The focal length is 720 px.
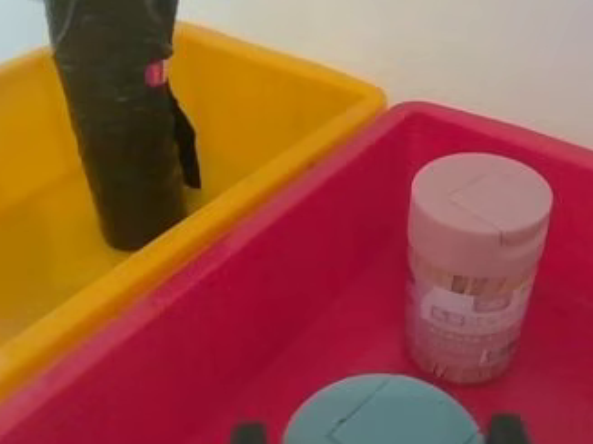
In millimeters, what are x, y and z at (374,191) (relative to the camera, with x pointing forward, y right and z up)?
(316, 35, 13)

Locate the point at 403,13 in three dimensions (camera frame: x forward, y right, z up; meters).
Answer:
(0.418, 0.062, 0.119)

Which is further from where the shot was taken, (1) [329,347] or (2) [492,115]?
(2) [492,115]

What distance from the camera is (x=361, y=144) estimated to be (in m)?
0.303

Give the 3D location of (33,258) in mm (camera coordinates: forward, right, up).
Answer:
(360, -129, -19)

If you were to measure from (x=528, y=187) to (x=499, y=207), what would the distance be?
0.052 feet

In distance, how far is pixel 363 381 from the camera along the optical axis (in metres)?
0.180

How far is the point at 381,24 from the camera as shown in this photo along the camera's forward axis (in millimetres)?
432

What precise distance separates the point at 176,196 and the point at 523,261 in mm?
182

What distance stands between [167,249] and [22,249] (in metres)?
0.148

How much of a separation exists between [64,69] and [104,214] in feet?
0.246

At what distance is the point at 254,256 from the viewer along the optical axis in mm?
261

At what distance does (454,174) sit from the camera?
0.256 meters

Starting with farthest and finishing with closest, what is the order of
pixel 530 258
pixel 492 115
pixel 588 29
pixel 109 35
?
pixel 492 115
pixel 588 29
pixel 109 35
pixel 530 258

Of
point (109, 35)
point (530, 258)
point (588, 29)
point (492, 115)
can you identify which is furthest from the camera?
point (492, 115)

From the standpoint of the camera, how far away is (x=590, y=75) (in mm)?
365

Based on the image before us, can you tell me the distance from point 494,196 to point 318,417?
4.43 inches

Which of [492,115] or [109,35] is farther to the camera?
[492,115]

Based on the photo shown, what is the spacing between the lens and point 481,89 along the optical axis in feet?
1.343

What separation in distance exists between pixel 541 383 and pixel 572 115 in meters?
0.167

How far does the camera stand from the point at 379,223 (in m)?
0.331

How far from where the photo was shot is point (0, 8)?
0.624m
